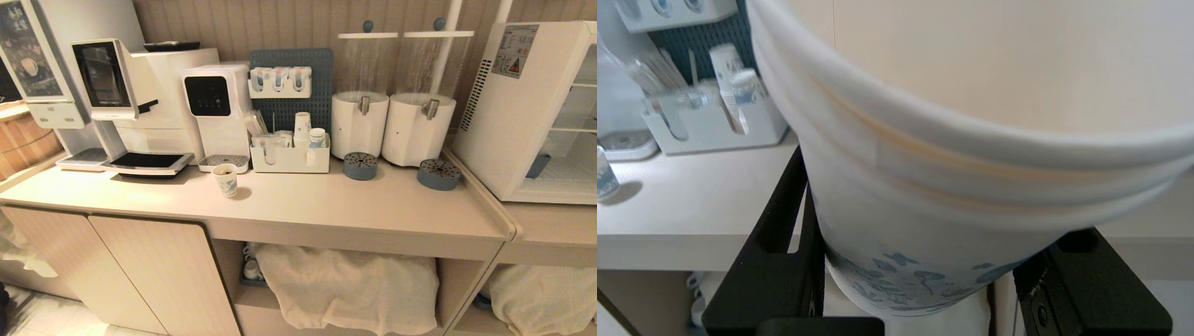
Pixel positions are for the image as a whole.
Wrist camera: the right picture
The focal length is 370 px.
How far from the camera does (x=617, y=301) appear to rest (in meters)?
0.79

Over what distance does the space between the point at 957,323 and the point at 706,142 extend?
66.6cm

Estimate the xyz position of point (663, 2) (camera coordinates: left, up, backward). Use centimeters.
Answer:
(44.7, 31.9, -69.5)

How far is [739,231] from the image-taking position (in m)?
0.59

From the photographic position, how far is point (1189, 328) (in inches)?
28.87

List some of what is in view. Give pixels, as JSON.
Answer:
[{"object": "tall white paper cup", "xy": [984, 84]}]

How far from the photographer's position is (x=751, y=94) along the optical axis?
735 mm

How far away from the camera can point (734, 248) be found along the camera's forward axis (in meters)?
0.60

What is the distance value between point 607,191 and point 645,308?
12.89 inches

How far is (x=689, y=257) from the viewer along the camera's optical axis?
2.089ft

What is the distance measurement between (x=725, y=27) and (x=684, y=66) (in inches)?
5.81

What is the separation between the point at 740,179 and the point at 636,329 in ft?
1.54

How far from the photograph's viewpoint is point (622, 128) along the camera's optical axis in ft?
2.85

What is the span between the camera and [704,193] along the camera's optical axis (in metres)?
0.68

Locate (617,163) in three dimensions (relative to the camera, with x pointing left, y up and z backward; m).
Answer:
(0.623, 0.010, -0.815)
